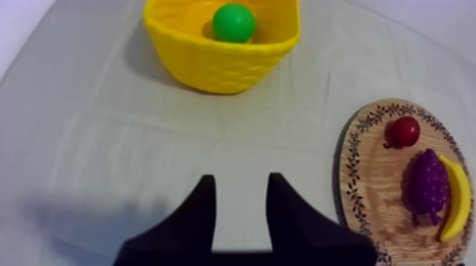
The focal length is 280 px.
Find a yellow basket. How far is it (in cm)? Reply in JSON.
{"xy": [219, 66], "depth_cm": 31.5}
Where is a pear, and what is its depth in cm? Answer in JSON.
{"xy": [234, 22], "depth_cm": 37.2}
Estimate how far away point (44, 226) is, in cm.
27.1
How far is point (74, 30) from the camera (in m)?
0.41
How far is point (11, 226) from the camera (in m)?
0.26
